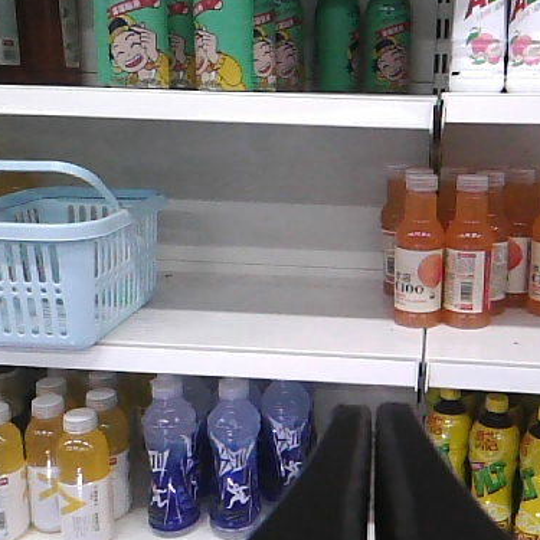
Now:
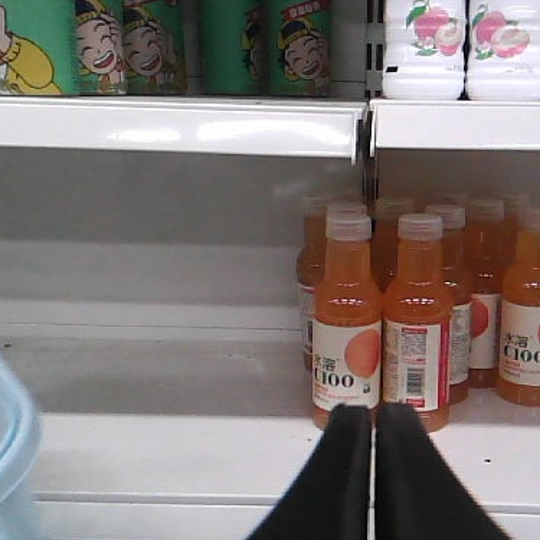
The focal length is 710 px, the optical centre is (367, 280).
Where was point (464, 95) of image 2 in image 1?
[504, 90]
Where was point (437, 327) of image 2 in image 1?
[482, 253]
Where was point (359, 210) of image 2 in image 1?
[429, 172]
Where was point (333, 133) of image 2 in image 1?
[418, 113]
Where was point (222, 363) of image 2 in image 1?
[324, 289]
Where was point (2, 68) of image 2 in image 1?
[212, 73]
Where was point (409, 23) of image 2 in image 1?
[468, 43]
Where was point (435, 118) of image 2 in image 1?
[485, 104]
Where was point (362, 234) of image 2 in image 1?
[431, 186]
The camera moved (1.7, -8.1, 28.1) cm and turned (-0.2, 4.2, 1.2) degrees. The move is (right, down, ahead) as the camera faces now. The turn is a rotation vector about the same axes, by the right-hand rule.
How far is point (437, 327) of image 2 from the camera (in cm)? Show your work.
Same point in image 1: (482, 253)
Lens distortion: small
Corrected for the turn = (482, 253) rotated by (0.2, -4.2, -1.2) degrees = (429, 249)
Disparity in y = 249 - 327 = -78 px
Pixels from centre = 249 - 280 = -31 px
Depth = (focal length × move down - pixels from centre × move ahead) / disparity = (710 × (-8.1) - (-31) × 28.1) / (-78) = (-5751 - (-871.1)) / (-78) = -4879.9 / (-78) = 62.6 cm
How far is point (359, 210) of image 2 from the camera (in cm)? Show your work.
Same point in image 1: (429, 172)
Lens distortion: small
Corrected for the turn = (429, 172) rotated by (0.2, -4.2, -1.2) degrees = (375, 169)
Disparity in y = 169 - 210 = -41 px
Pixels from centre = 169 - 280 = -111 px
Depth = (focal length × move down - pixels from centre × move ahead) / disparity = (710 × (-8.1) - (-111) × 28.1) / (-41) = (-5751 - (-3119.1)) / (-41) = -2631.9 / (-41) = 64.2 cm
